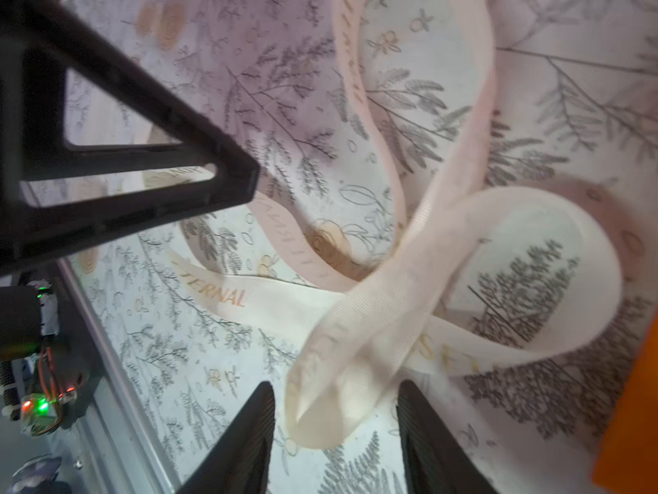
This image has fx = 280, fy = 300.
Say the depth of the surface at [88, 122]. Measure in centimetres. Tell me briefly.
=> The surface at [88, 122] sits 28.1 centimeters from the camera.
In terms of distance to the camera, which is greater: the ribbon at [373, 308] or the surface at [321, 467]? Answer in a sentence.
=> Out of the ribbon at [373, 308] and the surface at [321, 467], the one further from the camera is the surface at [321, 467].
What depth does the camera see the surface at [571, 43] at? Measure in centimetres. Answer in a sentence.
=> Along the camera's viewing axis, the surface at [571, 43] is 9.7 centimeters out.
distance the ribbon at [373, 308] and the surface at [167, 205]
Measure in centimetres. Answer in a sentence.
=> The estimated distance from the surface at [167, 205] to the ribbon at [373, 308] is 7.6 centimeters.
Between the surface at [638, 173] and the surface at [160, 249], which is at greater depth? Answer in a sentence.
=> Comparing how far the surface at [638, 173] and the surface at [160, 249] are from the camera, the farther is the surface at [160, 249].
how far is it the surface at [656, 316] to the surface at [638, 173]
Measure in centimetres. Answer in a sentence.
=> A straight line from the surface at [656, 316] to the surface at [638, 173] would be 4.3 centimeters long.
For this image, determine the depth of the surface at [656, 316]. Measure in centimetres. Answer in a sentence.
=> The range from the camera to the surface at [656, 316] is 7.9 centimeters.
